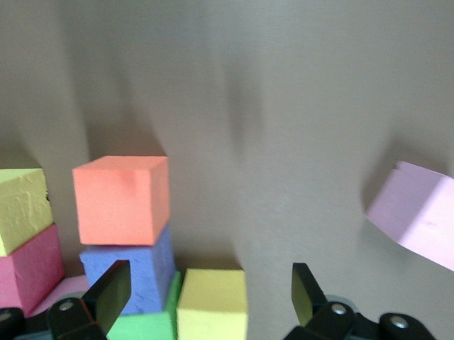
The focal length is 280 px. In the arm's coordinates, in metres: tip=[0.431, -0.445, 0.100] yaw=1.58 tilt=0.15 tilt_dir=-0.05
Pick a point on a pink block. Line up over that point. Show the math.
Pink block: at (32, 270)
Where the gripper would land: (219, 210)
Offset right in the image ~ -0.168 m
Offset up in the image ~ -0.040 m
Image right, in the arm's axes = (cos(yaw), sin(yaw)) = (cos(1.58), sin(1.58)) = (-0.009, 1.000)
Image up, in the arm's axes = (-sin(yaw), cos(yaw)) = (-1.000, -0.009)
Move = offset right * image right + offset up * image up = -0.168 * (-0.009, 1.000) + (-0.040) * (-1.000, -0.009) = (0.042, -0.168) m
New position = tip + move = (0.431, -0.445) + (0.042, -0.168) = (0.473, -0.613) m
Length of the move = sqrt(0.042**2 + (-0.168)**2) = 0.173 m
Lined up before the move (within 0.02 m)? 0.173 >= 0.02, so no
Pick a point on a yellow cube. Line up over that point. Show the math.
Yellow cube: at (211, 311)
Where the gripper would land: (219, 210)
Offset right in the image ~ -0.006 m
Offset up in the image ~ -0.066 m
Image right, in the arm's axes = (cos(yaw), sin(yaw)) = (cos(1.58), sin(1.58)) = (-0.009, 1.000)
Image up, in the arm's axes = (-sin(yaw), cos(yaw)) = (-1.000, -0.009)
Move = offset right * image right + offset up * image up = -0.006 * (-0.009, 1.000) + (-0.066) * (-1.000, -0.009) = (0.066, -0.005) m
New position = tip + move = (0.431, -0.445) + (0.066, -0.005) = (0.497, -0.450) m
Length of the move = sqrt(0.066**2 + (-0.005)**2) = 0.066 m
Lined up before the move (within 0.02 m)? 0.066 >= 0.02, so no
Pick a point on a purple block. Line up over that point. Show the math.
Purple block: at (153, 269)
Where the gripper would land: (219, 210)
Offset right in the image ~ -0.051 m
Offset up in the image ~ -0.027 m
Image right, in the arm's axes = (cos(yaw), sin(yaw)) = (cos(1.58), sin(1.58)) = (-0.009, 1.000)
Image up, in the arm's axes = (-sin(yaw), cos(yaw)) = (-1.000, -0.009)
Move = offset right * image right + offset up * image up = -0.051 * (-0.009, 1.000) + (-0.027) * (-1.000, -0.009) = (0.027, -0.051) m
New position = tip + move = (0.431, -0.445) + (0.027, -0.051) = (0.458, -0.496) m
Length of the move = sqrt(0.027**2 + (-0.051)**2) = 0.058 m
Lined up before the move (within 0.02 m)? 0.058 >= 0.02, so no
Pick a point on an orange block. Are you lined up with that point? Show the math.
Orange block: at (122, 190)
Where the gripper would land: (219, 210)
Offset right in the image ~ -0.069 m
Offset up in the image ~ 0.040 m
Image right, in the arm's axes = (cos(yaw), sin(yaw)) = (cos(1.58), sin(1.58)) = (-0.009, 1.000)
Image up, in the arm's axes = (-sin(yaw), cos(yaw)) = (-1.000, -0.009)
Move = offset right * image right + offset up * image up = -0.069 * (-0.009, 1.000) + 0.040 * (-1.000, -0.009) = (-0.039, -0.069) m
New position = tip + move = (0.431, -0.445) + (-0.039, -0.069) = (0.392, -0.514) m
Length of the move = sqrt((-0.039)**2 + (-0.069)**2) = 0.079 m
Lined up (within 0.02 m)? 0.079 >= 0.02, so no
